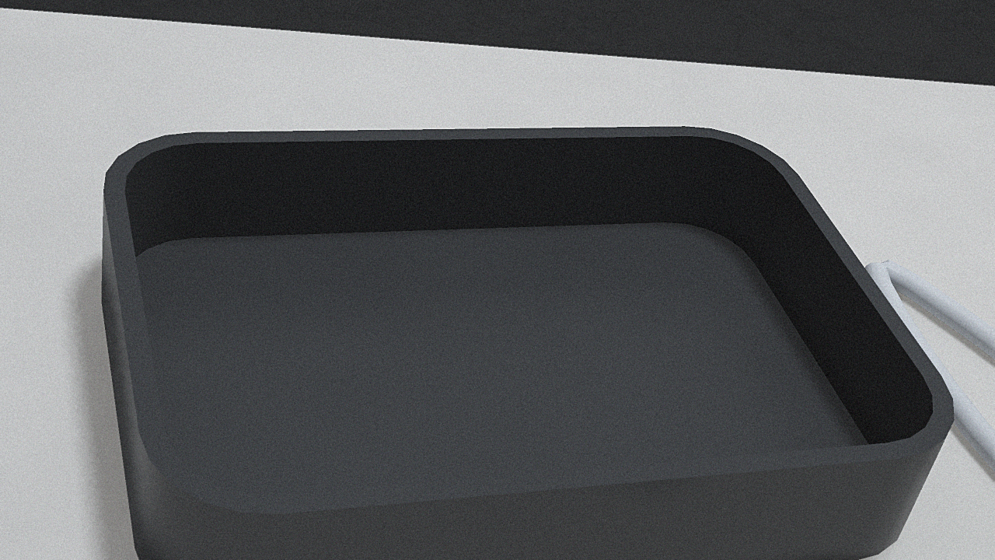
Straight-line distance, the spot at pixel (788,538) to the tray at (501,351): 2.8 in.
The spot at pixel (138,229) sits 12.7 in from the camera.
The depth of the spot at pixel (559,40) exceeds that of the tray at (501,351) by 71.2 in.
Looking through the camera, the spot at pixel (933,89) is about 17.8 in away.
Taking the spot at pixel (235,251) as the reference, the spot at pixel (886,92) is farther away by 4.4 in.
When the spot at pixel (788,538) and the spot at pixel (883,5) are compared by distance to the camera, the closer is the spot at pixel (788,538).
